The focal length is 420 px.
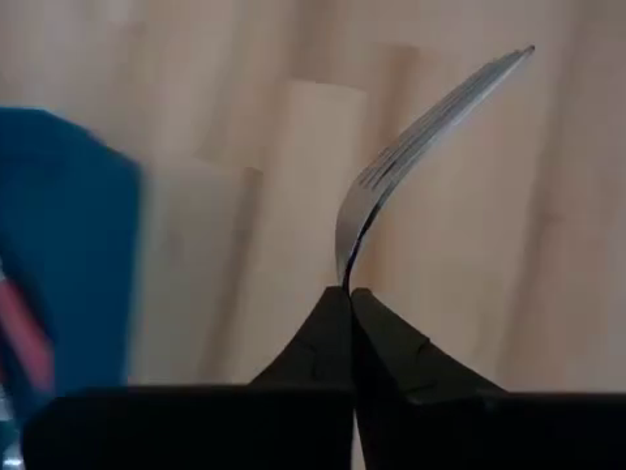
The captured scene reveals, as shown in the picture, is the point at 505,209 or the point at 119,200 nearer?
the point at 505,209

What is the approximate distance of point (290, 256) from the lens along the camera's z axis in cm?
22.5

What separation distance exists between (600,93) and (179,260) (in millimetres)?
232

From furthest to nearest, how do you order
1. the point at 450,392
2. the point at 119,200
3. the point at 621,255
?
the point at 119,200 → the point at 621,255 → the point at 450,392

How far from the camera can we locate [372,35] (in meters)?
0.22

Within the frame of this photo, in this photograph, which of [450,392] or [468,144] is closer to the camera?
[450,392]

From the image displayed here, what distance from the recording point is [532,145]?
208mm

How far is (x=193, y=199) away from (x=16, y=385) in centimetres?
15.1

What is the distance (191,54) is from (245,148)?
62 millimetres

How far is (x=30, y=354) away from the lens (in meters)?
0.24

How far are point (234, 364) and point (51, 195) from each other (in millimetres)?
145

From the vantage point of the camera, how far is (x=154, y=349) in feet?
0.77

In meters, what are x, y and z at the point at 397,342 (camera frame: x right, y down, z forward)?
(0.015, 0.019, 0.075)

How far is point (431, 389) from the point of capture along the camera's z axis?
0.06 metres

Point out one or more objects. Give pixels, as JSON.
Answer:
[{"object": "tines", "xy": [421, 137]}]

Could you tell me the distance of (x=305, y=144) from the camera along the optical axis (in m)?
0.23

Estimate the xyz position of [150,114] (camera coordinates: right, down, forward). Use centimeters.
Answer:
(-9.1, -6.8, 23.8)

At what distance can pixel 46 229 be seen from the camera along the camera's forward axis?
24.6 cm
